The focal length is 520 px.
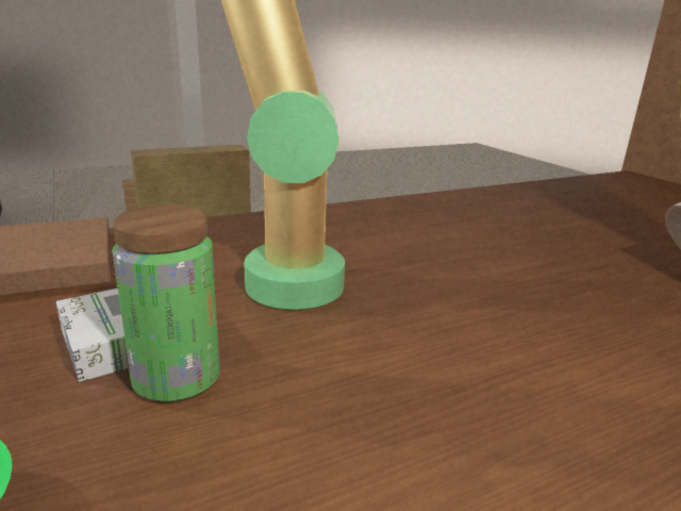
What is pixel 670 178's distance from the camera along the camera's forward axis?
1.012m

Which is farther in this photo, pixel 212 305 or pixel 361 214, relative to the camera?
pixel 361 214

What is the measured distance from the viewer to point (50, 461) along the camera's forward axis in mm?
300

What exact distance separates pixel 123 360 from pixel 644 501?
348 millimetres

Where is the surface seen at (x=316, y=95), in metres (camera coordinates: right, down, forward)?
(-0.020, -0.136, 0.436)

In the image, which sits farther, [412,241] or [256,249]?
[412,241]

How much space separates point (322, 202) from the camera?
1.543 feet

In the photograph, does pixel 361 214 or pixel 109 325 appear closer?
pixel 109 325

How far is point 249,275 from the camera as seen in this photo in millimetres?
481

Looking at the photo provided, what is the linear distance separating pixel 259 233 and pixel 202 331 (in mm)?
328

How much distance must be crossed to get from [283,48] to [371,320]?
9.49 inches

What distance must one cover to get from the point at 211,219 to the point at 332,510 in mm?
492

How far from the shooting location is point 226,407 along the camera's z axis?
35.0 cm

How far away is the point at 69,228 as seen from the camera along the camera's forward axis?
0.587m

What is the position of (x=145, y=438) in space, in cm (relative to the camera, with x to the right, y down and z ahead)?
(-12.1, 11.3, 32.0)

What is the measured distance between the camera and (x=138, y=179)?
5.494 ft

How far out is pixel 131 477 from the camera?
0.292m
